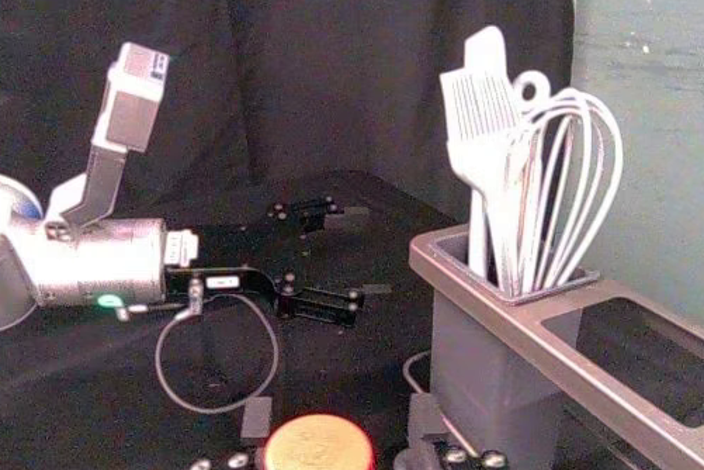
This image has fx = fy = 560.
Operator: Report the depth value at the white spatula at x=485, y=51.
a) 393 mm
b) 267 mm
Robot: b
